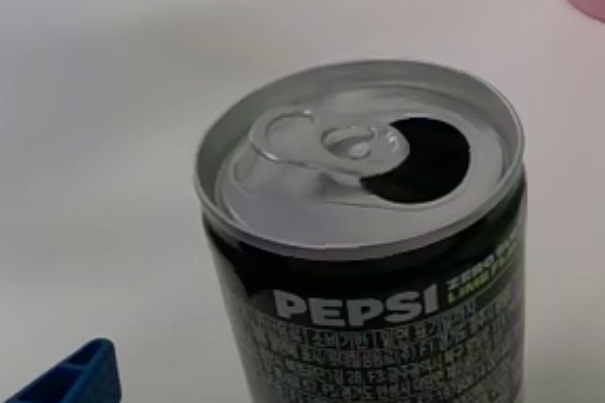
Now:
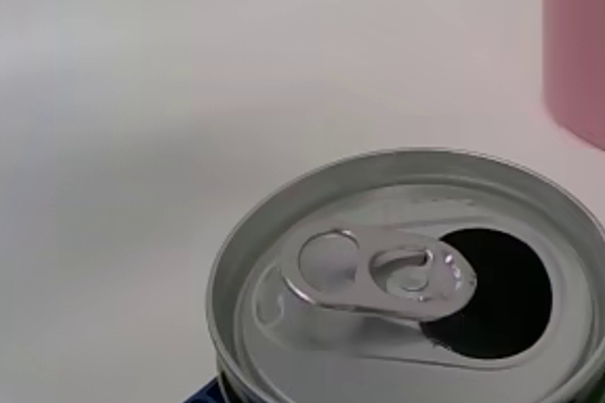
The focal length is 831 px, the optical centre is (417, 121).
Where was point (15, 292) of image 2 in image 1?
[24, 160]
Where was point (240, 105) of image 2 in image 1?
out of view
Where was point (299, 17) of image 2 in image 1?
out of view
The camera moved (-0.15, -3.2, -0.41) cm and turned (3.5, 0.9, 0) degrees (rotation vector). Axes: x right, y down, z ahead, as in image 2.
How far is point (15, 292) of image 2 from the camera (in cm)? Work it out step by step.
Match in image 1: (24, 160)
Lens distortion: small
Corrected for the turn = (24, 160) rotated by (-3.5, -0.9, 0) degrees = (6, 212)
Shift in y = 212 - 292 = -80 px
Pixels from centre = 212 - 121 = 91 px
Depth = (focal length × move down - pixels from centre × move ahead) / shift = (831 × (-3.2) - 91 × (-0.41)) / (-80) = (-2659.2 - (-37.31)) / (-80) = -2621.89 / (-80) = 32.8 cm
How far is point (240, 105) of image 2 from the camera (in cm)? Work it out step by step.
Match in image 1: out of view, so can't triangulate
Depth by eye ≈ 44.4 cm
